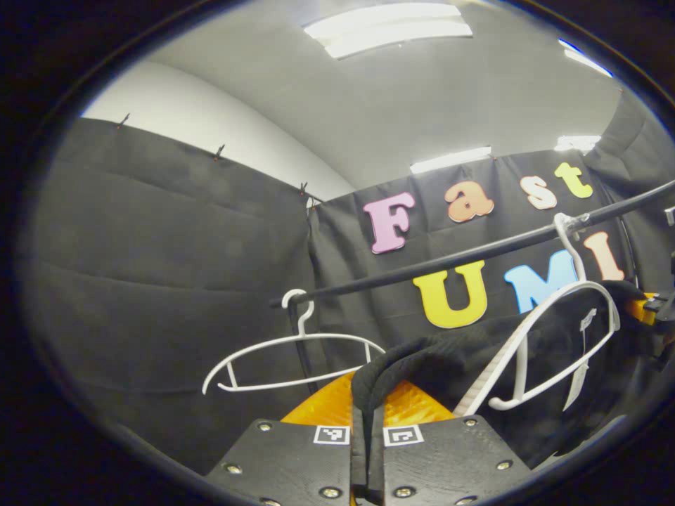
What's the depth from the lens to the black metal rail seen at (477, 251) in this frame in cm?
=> 24.0 cm
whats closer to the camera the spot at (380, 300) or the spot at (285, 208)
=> the spot at (380, 300)
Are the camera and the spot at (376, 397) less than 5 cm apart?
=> no
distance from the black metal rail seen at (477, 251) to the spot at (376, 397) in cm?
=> 23.5 cm
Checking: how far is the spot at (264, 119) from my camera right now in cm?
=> 183.2 cm
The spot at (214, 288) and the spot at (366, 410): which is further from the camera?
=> the spot at (214, 288)
